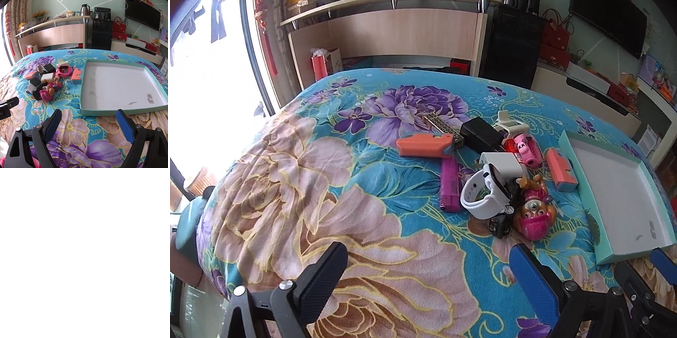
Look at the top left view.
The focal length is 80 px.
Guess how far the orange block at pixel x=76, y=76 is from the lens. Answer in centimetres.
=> 25.7
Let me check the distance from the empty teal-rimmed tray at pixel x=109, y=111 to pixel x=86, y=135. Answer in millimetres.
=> 70
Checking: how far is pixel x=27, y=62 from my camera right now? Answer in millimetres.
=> 423
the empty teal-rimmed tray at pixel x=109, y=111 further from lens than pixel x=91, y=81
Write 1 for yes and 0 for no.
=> 0
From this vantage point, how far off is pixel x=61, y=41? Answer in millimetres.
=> 1400
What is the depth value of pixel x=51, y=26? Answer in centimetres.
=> 130.4
